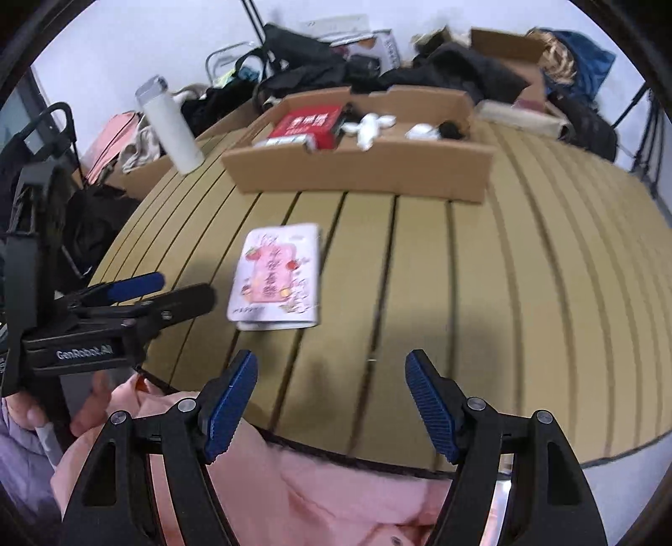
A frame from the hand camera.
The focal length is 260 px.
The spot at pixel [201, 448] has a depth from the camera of 0.060 metres.
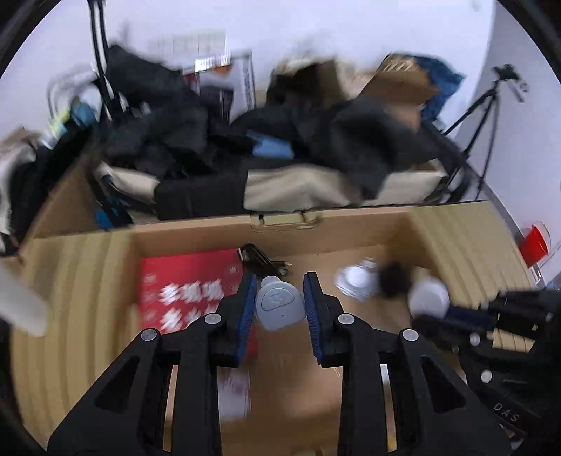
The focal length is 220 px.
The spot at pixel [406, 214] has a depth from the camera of 0.230 metres.
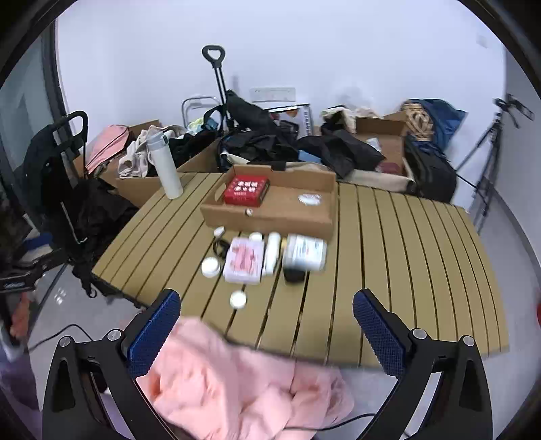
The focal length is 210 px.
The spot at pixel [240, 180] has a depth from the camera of 0.606 metres.
